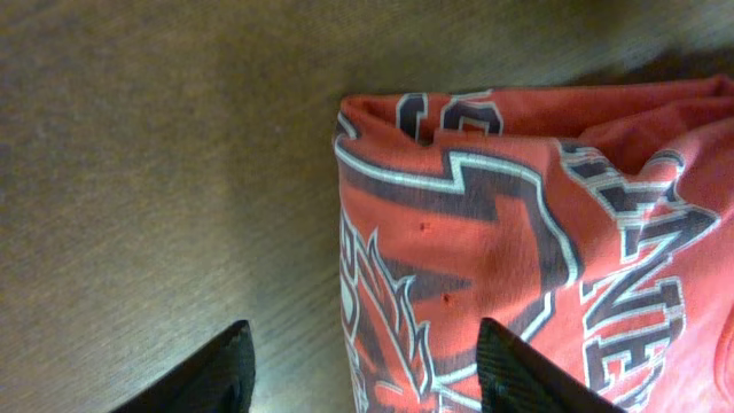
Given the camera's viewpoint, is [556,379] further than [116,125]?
No

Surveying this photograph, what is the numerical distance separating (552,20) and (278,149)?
130 mm

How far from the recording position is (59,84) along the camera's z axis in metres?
0.132

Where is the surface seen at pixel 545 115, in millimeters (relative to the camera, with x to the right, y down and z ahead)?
(81, -42, 168)

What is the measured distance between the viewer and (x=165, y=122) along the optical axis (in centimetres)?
14.2

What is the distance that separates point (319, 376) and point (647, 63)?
0.219m

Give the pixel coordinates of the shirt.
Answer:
(493, 218)

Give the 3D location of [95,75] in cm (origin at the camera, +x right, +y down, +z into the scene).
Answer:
(-9.8, -4.8, 13.3)

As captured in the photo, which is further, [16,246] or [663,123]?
[663,123]

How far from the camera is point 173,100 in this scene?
140mm

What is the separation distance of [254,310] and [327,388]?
59mm

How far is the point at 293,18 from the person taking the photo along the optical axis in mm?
140

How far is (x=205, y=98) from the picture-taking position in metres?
0.142

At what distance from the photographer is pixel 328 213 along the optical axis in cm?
16.4

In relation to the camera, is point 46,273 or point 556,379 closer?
point 556,379

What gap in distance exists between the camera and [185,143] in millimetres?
145

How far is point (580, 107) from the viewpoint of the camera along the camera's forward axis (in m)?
0.170
